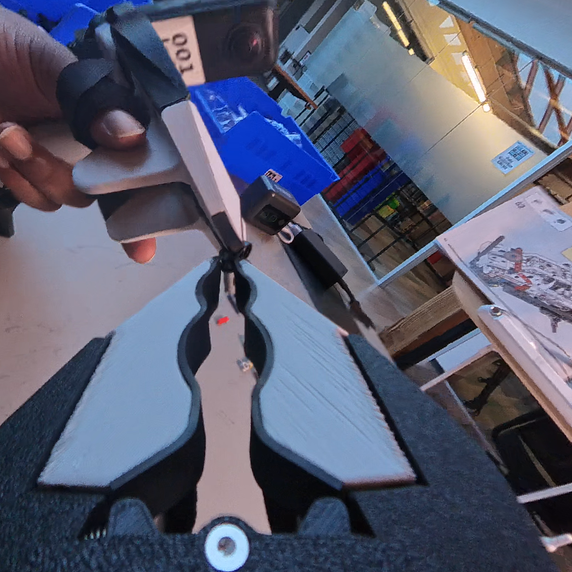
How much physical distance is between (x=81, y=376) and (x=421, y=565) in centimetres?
7.0

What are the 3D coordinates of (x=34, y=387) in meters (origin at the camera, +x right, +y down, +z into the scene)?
(-0.127, 0.052, 0.173)

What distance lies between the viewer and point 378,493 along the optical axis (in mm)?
64

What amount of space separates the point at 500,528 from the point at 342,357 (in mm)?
41

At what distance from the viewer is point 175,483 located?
0.067m

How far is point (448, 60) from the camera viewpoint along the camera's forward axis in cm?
492.7

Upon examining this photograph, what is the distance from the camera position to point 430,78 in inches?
192.44

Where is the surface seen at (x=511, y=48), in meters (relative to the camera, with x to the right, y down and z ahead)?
(2.217, -2.381, 4.412)

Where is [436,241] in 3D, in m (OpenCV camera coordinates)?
(0.173, -0.050, 0.495)

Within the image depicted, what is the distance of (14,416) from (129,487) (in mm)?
29

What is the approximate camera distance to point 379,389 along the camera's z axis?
8.4 cm

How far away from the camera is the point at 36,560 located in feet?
0.155

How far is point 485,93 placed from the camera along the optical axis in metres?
4.601

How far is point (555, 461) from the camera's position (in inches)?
81.03

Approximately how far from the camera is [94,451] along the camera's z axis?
6.2cm
